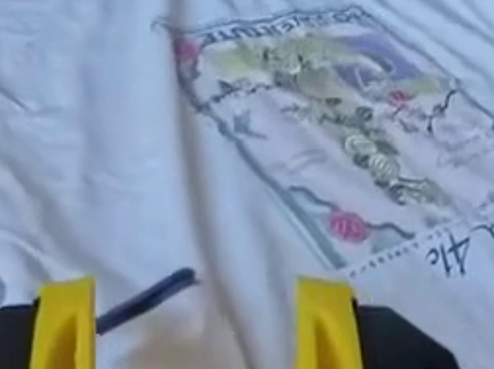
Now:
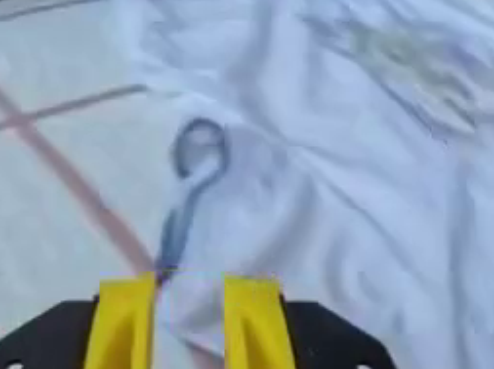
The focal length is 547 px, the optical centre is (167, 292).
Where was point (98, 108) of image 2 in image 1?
out of view
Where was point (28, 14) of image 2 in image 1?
out of view
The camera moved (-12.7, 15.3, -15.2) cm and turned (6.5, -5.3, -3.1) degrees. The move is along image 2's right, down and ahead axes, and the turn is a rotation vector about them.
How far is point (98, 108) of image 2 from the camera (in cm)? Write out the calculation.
In image 1: out of view, so can't triangulate
Estimated depth ≈ 49.5 cm
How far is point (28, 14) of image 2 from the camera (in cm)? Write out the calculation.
In image 1: out of view, so can't triangulate
Estimated depth ≈ 64.1 cm
